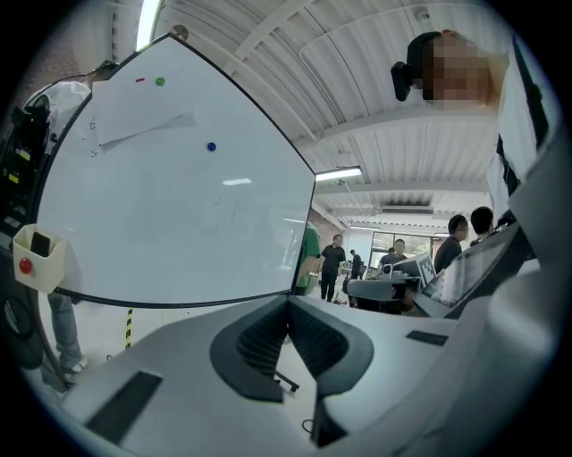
Which one's nearer, the surface at (x=299, y=147) or the blue magnet located at (x=210, y=147)?
=> The blue magnet located at (x=210, y=147)
I'd like the distance from the camera to the surface at (x=223, y=165).
=> 0.43 m
Compare the surface at (x=372, y=186) with the surface at (x=248, y=264): which one is closer to the camera?
=> The surface at (x=248, y=264)
